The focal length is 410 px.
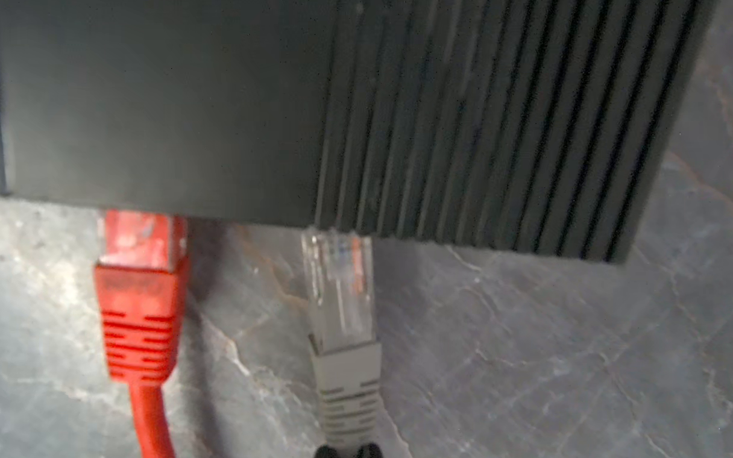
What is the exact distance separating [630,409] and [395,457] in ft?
0.216

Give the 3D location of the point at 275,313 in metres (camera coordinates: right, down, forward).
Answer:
(-0.020, 0.018, 0.089)

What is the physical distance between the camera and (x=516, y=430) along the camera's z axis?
11.1cm

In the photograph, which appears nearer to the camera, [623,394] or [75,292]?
[75,292]

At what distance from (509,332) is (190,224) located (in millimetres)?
77

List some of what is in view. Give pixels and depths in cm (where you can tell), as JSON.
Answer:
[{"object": "red plug", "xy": [140, 291], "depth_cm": 6.5}, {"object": "switch", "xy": [197, 47]}]

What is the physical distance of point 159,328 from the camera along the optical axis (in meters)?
0.068

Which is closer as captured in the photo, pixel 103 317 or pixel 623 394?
pixel 103 317

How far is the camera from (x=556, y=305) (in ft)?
0.331

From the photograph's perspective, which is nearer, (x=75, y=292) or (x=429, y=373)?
(x=75, y=292)

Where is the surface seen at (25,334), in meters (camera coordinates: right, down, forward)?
(-0.072, 0.021, 0.081)

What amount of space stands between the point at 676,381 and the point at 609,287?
3.8 cm

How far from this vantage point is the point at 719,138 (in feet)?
0.311

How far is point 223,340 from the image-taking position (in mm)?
89

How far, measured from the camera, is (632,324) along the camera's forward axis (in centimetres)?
10.6

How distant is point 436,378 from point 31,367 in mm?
92

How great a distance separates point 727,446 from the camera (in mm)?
126

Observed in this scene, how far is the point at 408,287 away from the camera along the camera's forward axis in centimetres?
9.3
